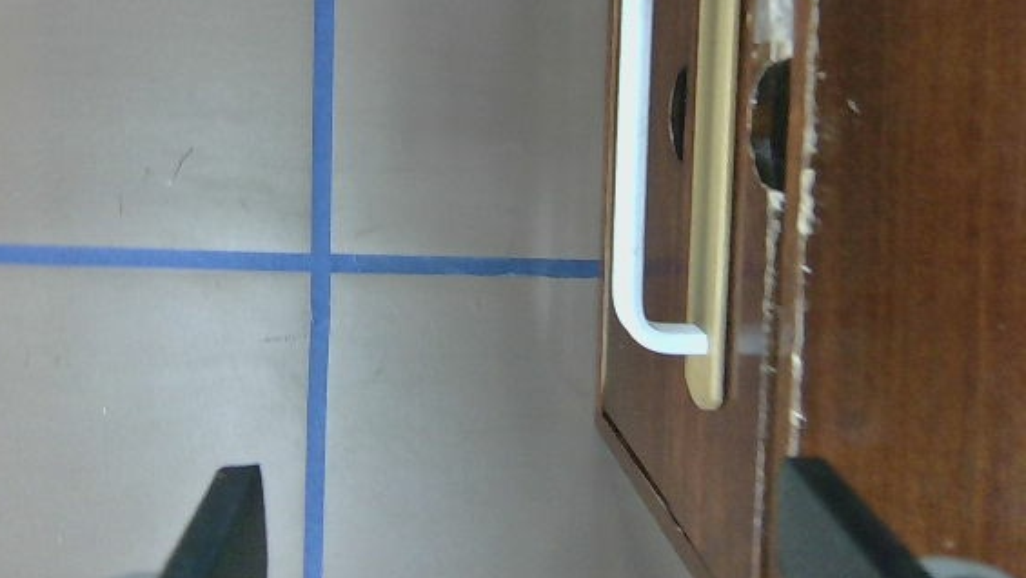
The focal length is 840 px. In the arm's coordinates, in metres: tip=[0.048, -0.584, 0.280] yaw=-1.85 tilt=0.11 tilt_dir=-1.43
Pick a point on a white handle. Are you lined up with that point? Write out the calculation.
White handle: pixel (634, 104)
Going straight down, the gripper lands at: (423, 250)
Gap right in the picture ≈ 0.069 m
Gap up in the picture ≈ 0.073 m
Picture right, in the arm's axes = (cos(yaw), sin(yaw)) = (cos(-1.85), sin(-1.85)) = (-0.276, -0.961)
Picture up, in the arm's axes = (-sin(yaw), cos(yaw)) = (0.961, -0.276)
Move = gap right × picture right + gap up × picture up = 0.069 × (-0.276, -0.961) + 0.073 × (0.961, -0.276) = (0.051, -0.086) m
New position = tip + move = (0.048, -0.584) + (0.051, -0.086) = (0.099, -0.670) m
Distance to move = √(0.051² + (-0.086)²) = 0.100 m
Lined up (within 0.02 m)? 0.100 ≥ 0.02, so no
